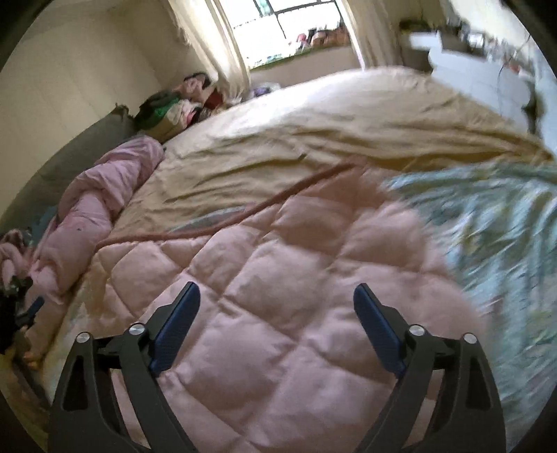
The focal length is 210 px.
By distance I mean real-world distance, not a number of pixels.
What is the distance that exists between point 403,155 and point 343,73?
1.11 metres

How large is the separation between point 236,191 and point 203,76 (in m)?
2.13

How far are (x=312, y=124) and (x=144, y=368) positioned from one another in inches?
24.42

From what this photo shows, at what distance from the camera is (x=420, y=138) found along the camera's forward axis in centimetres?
33.3

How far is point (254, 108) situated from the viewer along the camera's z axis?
102.2 cm

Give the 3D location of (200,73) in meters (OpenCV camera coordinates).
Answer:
(-0.881, -1.780, 1.858)

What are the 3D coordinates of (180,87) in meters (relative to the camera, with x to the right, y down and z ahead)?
(-0.916, -1.335, 1.542)

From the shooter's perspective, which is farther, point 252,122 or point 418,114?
point 252,122

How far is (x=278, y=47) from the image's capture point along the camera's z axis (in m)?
1.90

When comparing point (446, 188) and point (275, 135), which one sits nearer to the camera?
point (446, 188)

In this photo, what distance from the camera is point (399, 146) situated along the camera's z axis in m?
0.34

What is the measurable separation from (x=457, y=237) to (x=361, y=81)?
3.097 feet

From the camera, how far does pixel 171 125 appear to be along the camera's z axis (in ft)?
4.79

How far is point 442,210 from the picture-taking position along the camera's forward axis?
22.2cm

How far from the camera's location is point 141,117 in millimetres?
1432

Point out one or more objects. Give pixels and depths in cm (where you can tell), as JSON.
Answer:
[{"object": "tan bedcover", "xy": [331, 122], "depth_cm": 52.0}, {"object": "pink quilted jacket", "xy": [279, 296]}]

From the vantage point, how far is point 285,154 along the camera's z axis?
477mm
